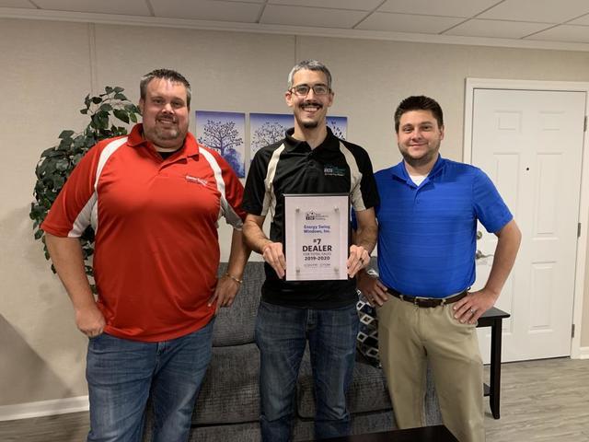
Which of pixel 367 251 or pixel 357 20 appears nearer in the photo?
pixel 367 251

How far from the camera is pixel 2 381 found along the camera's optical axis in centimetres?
287

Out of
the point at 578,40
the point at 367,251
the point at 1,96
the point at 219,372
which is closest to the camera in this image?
the point at 367,251

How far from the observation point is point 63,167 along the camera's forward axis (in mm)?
2385

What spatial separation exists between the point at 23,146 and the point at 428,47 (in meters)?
2.87

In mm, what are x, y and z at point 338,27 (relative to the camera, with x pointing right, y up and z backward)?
(299, 1326, -3049)

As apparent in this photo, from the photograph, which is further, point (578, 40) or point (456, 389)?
point (578, 40)

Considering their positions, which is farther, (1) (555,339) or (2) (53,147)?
(1) (555,339)

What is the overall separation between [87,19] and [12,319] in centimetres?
197

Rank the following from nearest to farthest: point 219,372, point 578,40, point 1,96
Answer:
point 219,372, point 1,96, point 578,40

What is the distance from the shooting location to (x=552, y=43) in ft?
11.2

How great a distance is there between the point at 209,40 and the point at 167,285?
6.61ft

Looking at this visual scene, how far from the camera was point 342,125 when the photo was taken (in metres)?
3.23

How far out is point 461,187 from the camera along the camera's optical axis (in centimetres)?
185

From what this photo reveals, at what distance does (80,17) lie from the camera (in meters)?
2.75

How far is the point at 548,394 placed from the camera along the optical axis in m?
3.09

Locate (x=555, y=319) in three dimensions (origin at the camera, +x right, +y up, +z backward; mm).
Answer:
(2164, -821, -3693)

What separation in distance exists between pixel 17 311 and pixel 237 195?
79.6 inches

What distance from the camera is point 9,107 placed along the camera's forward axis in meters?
2.78

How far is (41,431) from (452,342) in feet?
8.12

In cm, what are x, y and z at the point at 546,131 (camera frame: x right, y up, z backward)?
(199, 71, -351)

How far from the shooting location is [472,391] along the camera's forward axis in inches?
72.2

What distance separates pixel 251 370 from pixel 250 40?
2.12 m
